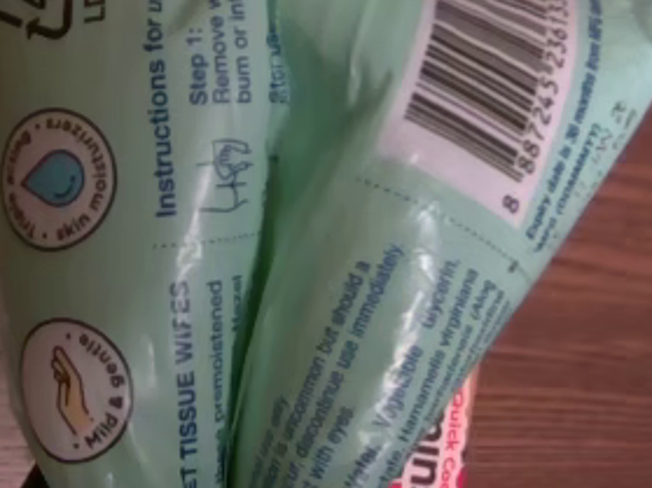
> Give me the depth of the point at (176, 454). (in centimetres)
6.7 cm
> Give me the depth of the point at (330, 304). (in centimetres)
6.7 cm
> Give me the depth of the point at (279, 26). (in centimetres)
7.5 cm
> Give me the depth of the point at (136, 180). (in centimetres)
6.4 cm
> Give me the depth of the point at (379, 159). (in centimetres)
6.9 cm
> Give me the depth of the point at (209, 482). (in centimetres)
6.9 cm
